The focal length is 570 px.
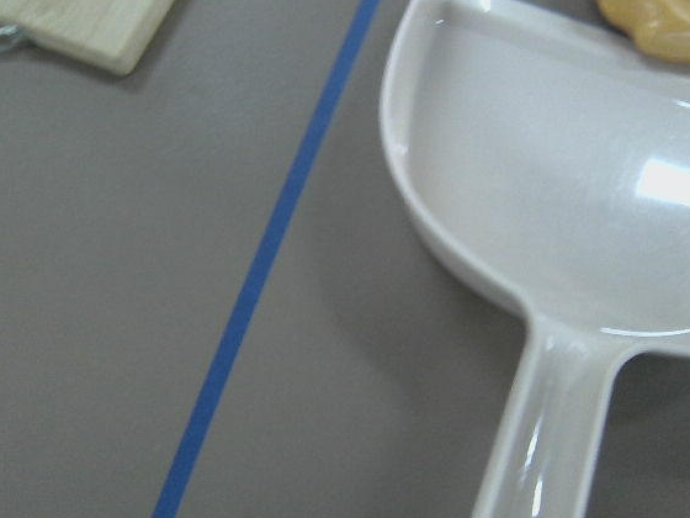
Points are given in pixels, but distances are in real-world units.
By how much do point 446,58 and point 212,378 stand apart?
200 mm

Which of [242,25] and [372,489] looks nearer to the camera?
[372,489]

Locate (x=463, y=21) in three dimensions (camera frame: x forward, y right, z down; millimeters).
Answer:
(304, 63, -126)

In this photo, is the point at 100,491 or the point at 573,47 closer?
the point at 100,491

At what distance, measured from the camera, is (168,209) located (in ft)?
0.955

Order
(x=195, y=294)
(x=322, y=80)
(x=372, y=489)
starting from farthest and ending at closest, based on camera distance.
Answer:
1. (x=322, y=80)
2. (x=195, y=294)
3. (x=372, y=489)

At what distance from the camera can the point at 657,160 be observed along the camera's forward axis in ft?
0.914

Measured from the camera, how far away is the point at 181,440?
26.4 centimetres

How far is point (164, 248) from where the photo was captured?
0.286m

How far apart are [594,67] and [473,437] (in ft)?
0.641

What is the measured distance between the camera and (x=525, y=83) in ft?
0.961

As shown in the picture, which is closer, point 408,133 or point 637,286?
point 637,286

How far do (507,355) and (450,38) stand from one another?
0.167 metres

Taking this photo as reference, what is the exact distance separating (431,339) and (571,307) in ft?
0.215

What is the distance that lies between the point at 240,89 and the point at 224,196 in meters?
0.060

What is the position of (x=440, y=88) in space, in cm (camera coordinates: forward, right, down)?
(29.5, 4.9, -8.8)

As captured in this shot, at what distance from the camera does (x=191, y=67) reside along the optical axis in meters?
0.309

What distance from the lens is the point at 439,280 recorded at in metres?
0.273

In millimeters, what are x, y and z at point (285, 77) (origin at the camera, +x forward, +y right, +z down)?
(304, -32, -96)

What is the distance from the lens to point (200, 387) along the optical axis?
0.883 ft

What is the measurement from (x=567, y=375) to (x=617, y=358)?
0.066ft

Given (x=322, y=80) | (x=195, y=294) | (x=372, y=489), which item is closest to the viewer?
(x=372, y=489)

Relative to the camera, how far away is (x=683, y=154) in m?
0.278
